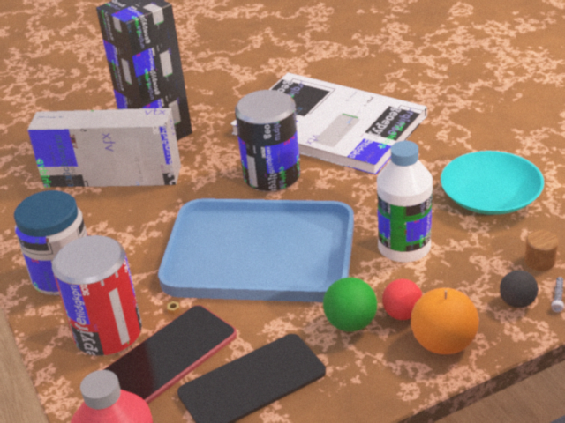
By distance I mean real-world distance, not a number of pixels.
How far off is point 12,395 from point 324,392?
41.74 inches

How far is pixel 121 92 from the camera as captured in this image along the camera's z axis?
1288 millimetres

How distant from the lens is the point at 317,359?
979mm

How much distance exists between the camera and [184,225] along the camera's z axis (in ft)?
3.858

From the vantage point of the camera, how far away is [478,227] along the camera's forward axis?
1.135 meters

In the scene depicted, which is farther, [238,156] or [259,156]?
[238,156]

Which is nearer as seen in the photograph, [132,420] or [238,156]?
[132,420]

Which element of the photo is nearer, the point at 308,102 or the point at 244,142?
the point at 244,142

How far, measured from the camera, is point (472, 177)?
1.202m

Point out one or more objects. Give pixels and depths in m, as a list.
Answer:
- jar [47, 233]: 1.039 m
- ball [518, 289]: 1.000 m

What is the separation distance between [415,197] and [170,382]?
324 millimetres

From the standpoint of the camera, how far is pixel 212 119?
1.365 m

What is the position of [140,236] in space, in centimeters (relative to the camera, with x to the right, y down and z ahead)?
(-17.1, 3.0, 117.0)

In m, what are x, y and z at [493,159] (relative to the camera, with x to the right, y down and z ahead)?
(0.262, -0.065, 1.208)

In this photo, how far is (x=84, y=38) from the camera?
5.218ft

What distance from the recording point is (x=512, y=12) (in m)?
1.547

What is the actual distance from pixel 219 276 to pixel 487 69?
564 mm

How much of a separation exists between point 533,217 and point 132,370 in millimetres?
499
